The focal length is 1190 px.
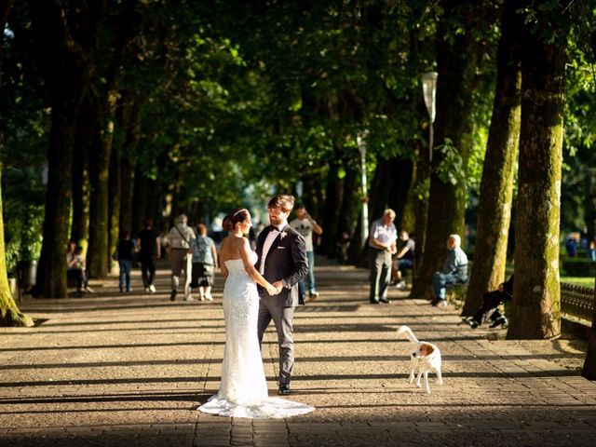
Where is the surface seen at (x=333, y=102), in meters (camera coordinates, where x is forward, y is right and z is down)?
(46.56, 1.40, -4.73)

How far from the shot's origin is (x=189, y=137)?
42.0 m

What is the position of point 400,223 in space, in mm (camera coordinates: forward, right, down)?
(35656, 3087, -14)

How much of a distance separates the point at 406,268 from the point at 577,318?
1445cm

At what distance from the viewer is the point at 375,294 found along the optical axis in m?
23.8

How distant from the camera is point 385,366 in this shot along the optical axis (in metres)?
13.4

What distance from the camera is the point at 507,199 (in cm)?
1923

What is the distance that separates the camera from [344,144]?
34938 mm

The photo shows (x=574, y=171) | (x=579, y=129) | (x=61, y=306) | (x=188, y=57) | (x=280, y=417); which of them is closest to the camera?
(x=280, y=417)

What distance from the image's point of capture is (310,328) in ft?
59.9

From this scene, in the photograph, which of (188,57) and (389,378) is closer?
(389,378)

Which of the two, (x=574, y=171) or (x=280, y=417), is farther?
(x=574, y=171)

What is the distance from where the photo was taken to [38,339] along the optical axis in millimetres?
17156

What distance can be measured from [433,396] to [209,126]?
98.1 ft

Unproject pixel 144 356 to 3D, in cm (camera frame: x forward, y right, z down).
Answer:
(1459, -188, 163)

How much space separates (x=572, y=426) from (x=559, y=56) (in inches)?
293

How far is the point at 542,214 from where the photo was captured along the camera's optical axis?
1566 cm

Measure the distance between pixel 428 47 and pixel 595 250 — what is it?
126 ft

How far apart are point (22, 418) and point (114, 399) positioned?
1268 mm

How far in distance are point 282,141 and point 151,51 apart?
4.71 meters

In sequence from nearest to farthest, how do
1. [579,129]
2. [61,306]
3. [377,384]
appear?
[377,384] < [61,306] < [579,129]

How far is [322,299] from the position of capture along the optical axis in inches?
995

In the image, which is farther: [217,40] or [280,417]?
[217,40]
